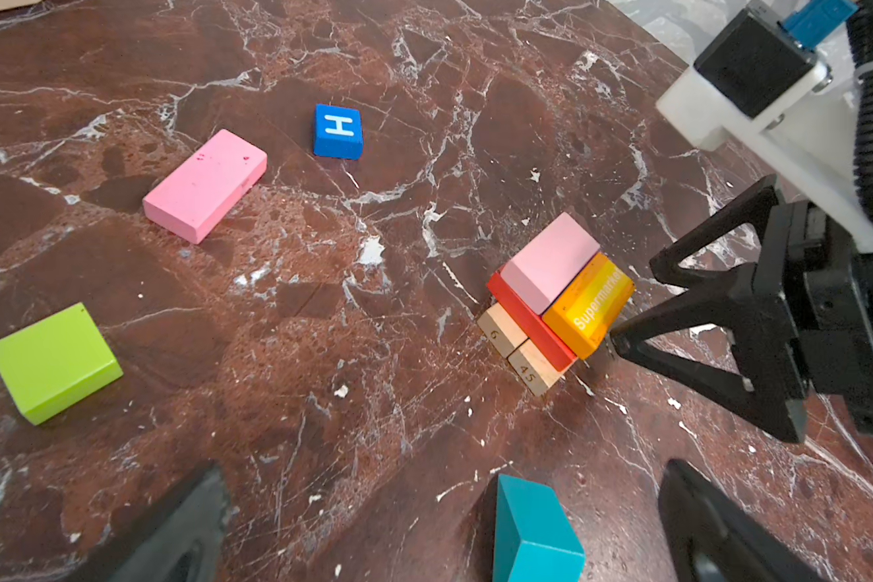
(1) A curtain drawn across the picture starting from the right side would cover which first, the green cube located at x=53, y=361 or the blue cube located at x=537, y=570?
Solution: the blue cube
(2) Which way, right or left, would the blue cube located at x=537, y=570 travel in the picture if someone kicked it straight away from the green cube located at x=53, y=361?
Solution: right
